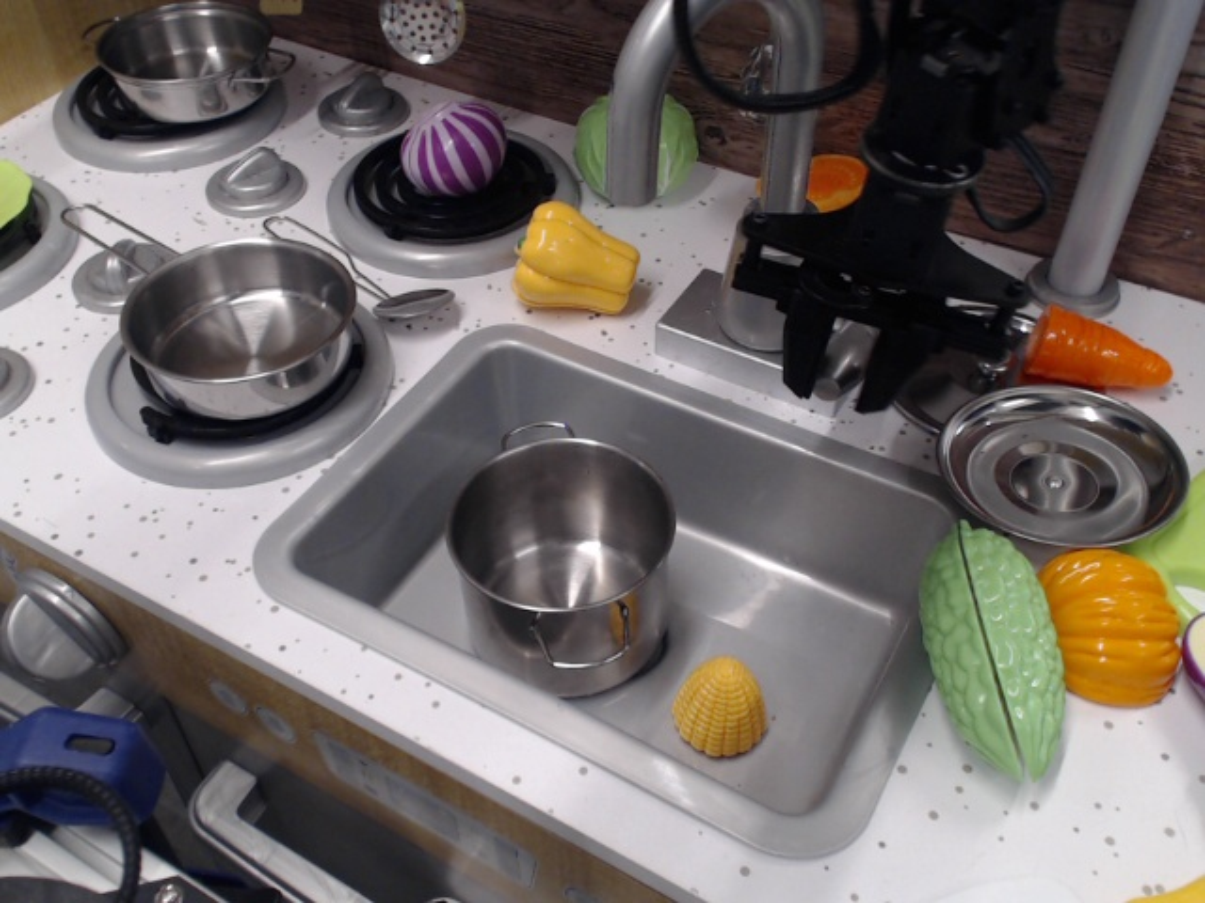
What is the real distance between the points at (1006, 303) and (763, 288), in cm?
8.6
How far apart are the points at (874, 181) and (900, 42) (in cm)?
4.3
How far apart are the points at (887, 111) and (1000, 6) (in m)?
0.06
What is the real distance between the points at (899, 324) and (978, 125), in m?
0.09
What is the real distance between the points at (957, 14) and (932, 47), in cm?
6.0
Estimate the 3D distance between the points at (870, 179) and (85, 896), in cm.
29.7
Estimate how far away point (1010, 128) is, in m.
0.35
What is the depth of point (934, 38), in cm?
35.1
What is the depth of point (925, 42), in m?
0.35
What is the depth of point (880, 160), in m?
0.37
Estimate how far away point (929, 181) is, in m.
0.36
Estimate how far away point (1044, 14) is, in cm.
31.6
